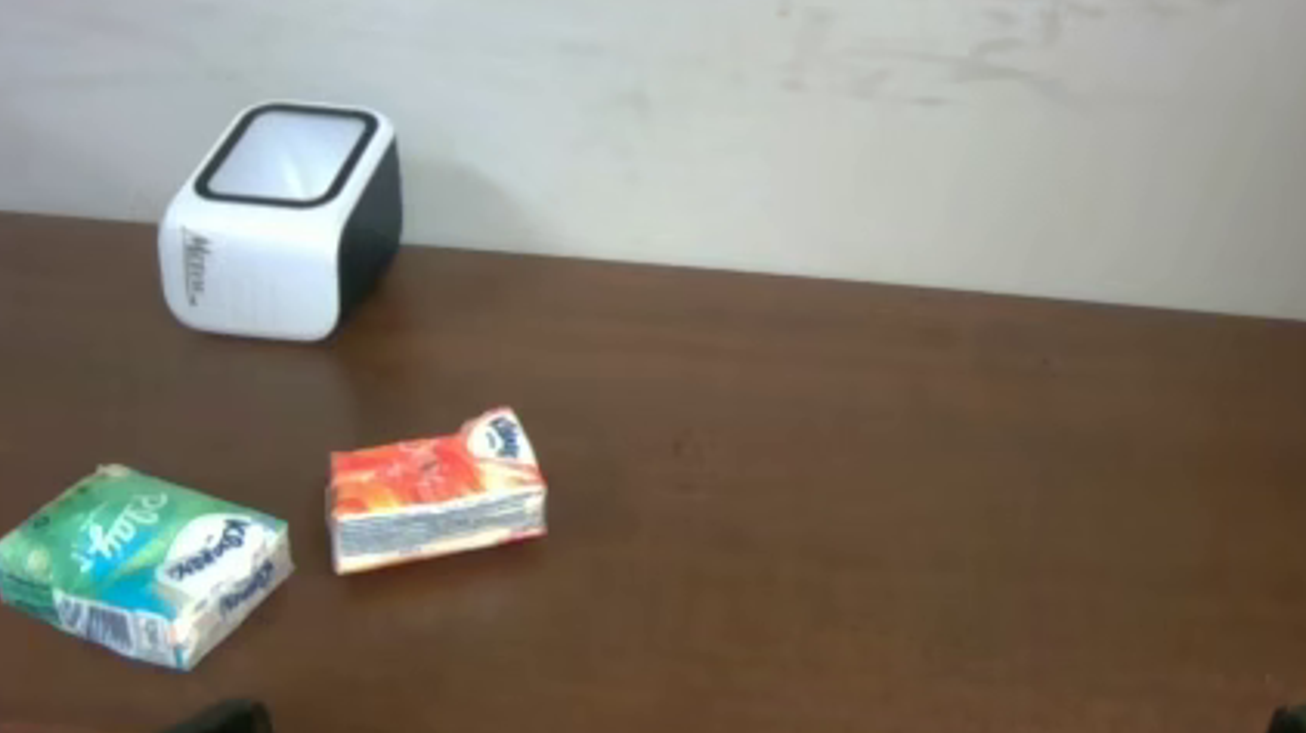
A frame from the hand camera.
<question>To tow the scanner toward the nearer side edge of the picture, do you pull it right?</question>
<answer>No</answer>
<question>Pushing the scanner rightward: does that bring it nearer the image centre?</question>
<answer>Yes</answer>
